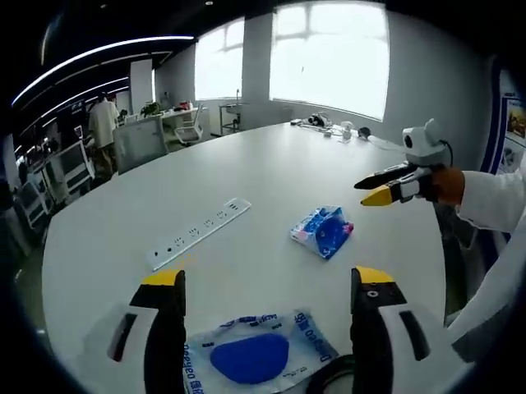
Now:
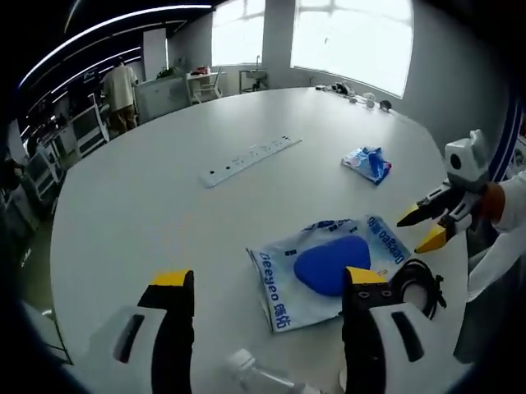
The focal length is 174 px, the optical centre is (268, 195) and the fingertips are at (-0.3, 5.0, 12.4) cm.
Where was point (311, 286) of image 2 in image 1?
[226, 374]
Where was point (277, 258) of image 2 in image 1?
[195, 348]
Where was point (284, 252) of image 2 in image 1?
[202, 344]
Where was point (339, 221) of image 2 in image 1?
[262, 317]
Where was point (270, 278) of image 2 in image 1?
[188, 363]
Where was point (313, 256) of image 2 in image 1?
[230, 350]
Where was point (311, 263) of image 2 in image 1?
[228, 356]
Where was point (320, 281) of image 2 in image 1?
[235, 371]
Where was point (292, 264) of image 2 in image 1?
[208, 355]
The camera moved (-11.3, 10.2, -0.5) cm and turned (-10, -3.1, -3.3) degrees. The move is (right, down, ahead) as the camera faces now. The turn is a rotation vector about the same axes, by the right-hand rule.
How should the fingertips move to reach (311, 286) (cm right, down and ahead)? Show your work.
Same point in image 1: (226, 374)
Lens distortion: too large to triangulate
Depth ≈ 17.3 cm
Right of the camera ≈ 4.9 cm
Down from the camera ≈ 10.2 cm
From the fingertips = (right, down, depth) - fingertips = (4.9, 10.2, 17.3) - (-0.3, 5.0, 12.4) = (5.2, 5.2, 4.9) cm
Between the fingers? no
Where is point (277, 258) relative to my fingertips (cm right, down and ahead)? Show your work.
Same point in image 1: (195, 348)
Lens distortion: too large to triangulate
Depth ≈ 19.6 cm
Right of the camera ≈ 1.1 cm
Down from the camera ≈ 7.4 cm
From the fingertips = (right, down, depth) - fingertips = (1.1, 7.4, 19.6) - (-0.3, 5.0, 12.4) = (1.4, 2.4, 7.2) cm
Between the fingers? no
